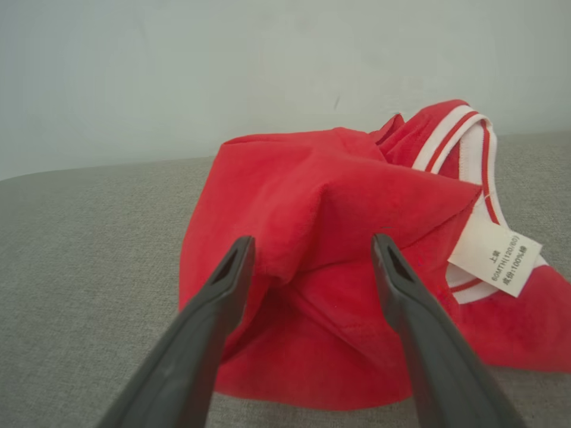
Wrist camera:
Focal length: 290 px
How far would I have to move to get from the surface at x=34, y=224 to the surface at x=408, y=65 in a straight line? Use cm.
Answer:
46.0 cm
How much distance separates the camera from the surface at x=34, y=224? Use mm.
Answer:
314 mm
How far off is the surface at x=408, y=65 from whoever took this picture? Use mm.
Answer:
359 mm
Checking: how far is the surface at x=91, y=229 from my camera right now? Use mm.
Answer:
280 mm
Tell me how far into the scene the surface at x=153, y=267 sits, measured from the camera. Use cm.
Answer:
22.2 cm
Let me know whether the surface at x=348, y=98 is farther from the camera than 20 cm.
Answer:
Yes
